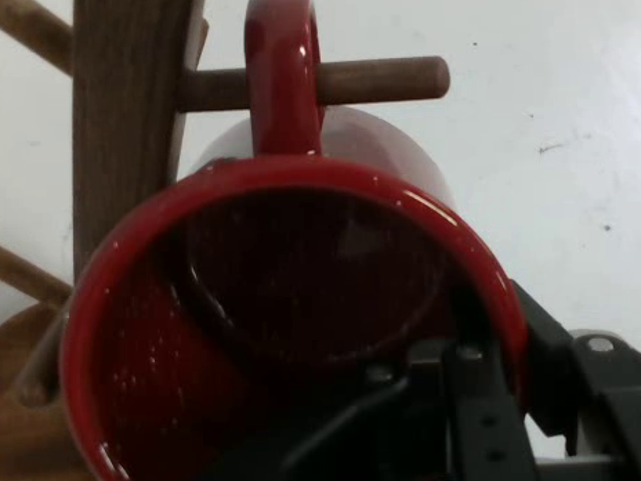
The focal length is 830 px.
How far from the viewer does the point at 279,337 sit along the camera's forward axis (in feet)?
0.751

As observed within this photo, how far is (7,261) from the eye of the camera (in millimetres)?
267

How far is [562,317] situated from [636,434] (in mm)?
411

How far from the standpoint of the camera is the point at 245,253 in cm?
21.8

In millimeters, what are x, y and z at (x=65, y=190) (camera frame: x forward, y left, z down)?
(455, 136, -27)

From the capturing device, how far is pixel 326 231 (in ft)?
0.704

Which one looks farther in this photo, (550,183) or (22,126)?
(550,183)

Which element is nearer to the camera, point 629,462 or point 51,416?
point 629,462

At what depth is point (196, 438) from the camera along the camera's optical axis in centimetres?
19.8

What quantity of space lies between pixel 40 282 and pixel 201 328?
0.086m

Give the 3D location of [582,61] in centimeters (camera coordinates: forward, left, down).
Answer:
(63.8, -20.2, -13.8)

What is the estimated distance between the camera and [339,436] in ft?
0.434

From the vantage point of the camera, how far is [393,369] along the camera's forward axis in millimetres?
148

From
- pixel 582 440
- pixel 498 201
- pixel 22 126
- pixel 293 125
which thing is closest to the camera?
pixel 582 440

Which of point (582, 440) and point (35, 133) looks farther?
point (35, 133)

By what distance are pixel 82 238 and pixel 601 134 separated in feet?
1.539

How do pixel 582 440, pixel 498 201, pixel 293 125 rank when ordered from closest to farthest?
1. pixel 582 440
2. pixel 293 125
3. pixel 498 201

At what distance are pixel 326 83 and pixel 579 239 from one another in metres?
0.410

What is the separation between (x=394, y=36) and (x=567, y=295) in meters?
0.219

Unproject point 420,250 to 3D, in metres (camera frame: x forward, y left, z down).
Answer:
(0.214, -0.026, 0.003)

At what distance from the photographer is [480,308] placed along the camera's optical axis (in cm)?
16.5

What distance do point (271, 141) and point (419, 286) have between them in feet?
0.248

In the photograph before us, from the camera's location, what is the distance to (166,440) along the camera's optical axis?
0.191 metres
